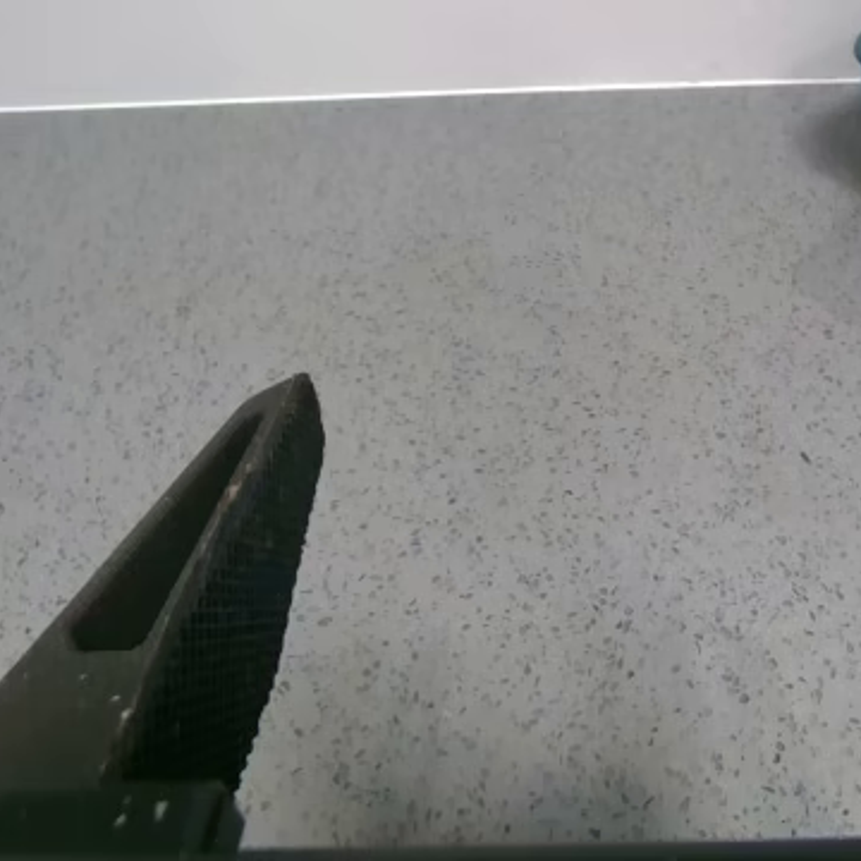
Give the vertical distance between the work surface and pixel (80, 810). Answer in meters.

0.192

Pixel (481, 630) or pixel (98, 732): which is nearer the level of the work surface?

pixel (481, 630)

